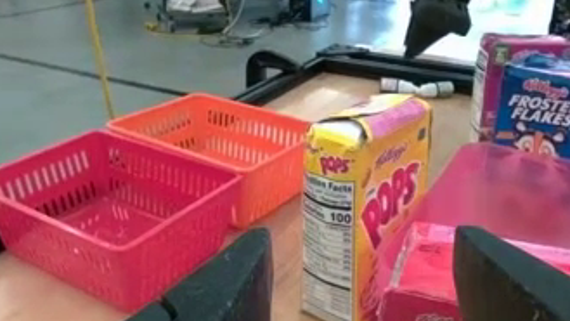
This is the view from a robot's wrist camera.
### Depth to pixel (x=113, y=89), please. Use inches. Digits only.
126.6

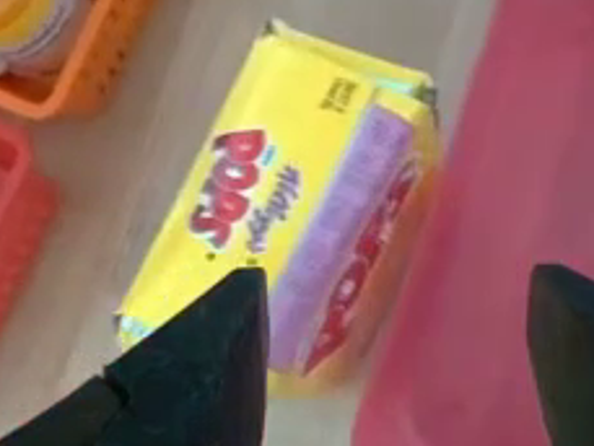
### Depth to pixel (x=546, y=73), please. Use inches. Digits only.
11.1

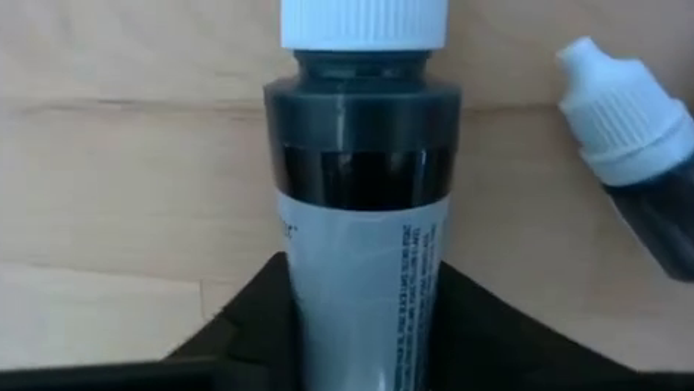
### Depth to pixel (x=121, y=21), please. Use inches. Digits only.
3.7

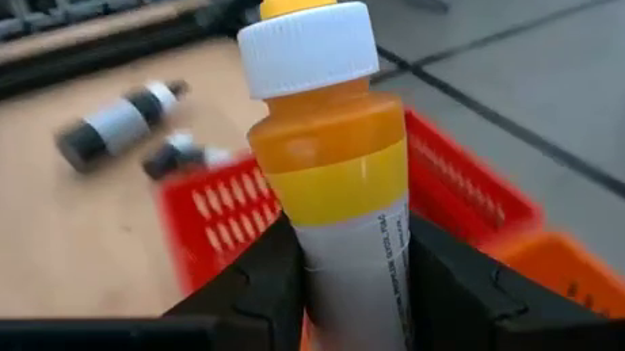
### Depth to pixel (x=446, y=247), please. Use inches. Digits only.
3.3

